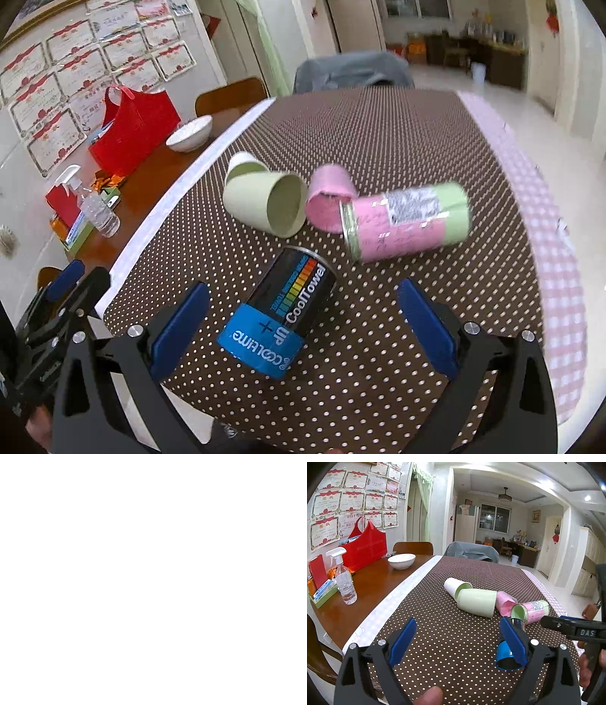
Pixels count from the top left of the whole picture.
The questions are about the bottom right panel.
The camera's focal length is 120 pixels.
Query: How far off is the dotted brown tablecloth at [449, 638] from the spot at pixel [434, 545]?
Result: 93.5 inches
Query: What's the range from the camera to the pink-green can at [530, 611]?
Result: 10.4 inches
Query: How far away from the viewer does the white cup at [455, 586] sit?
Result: 13.9 inches
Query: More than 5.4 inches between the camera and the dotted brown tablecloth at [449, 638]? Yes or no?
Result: yes
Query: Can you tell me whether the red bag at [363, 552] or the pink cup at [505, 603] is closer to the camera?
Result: the pink cup
